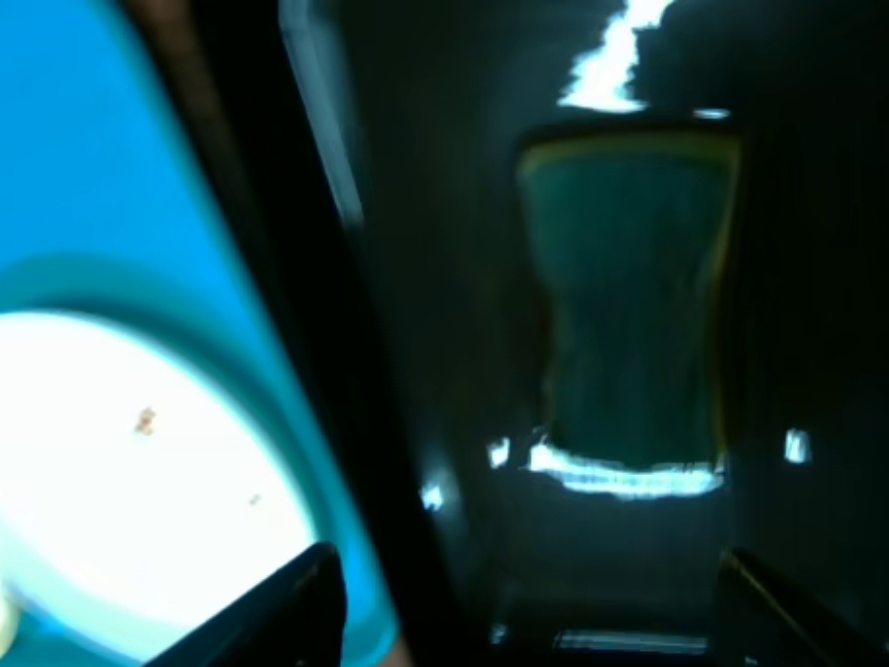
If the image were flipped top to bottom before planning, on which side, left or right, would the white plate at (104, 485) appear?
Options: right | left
left
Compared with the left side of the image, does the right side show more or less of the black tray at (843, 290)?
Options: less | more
more
